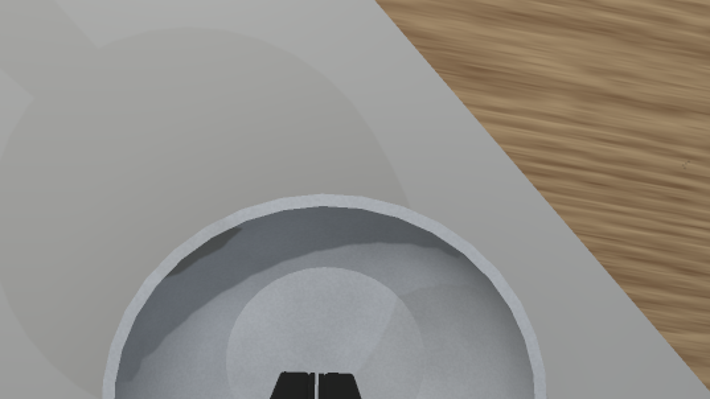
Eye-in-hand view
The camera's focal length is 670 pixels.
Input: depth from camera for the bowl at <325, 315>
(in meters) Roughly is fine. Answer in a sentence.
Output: It's about 0.20 meters away.
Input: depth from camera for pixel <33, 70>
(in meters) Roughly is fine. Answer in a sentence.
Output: It's about 0.19 meters away.
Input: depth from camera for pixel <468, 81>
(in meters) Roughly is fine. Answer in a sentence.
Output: It's about 0.19 meters away.
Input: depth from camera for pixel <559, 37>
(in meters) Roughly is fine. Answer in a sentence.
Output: It's about 0.19 meters away.
